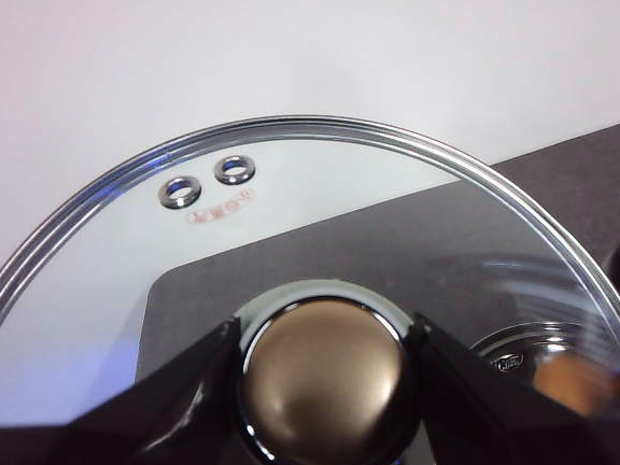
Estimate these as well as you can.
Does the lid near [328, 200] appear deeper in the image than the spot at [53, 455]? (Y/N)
Y
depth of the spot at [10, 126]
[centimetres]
Around 72.0 centimetres
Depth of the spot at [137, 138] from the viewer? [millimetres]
Around 749 millimetres
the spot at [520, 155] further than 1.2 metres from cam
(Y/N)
N
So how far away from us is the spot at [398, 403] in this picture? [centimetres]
Around 10.7 centimetres
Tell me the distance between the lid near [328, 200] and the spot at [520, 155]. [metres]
Around 0.379 metres
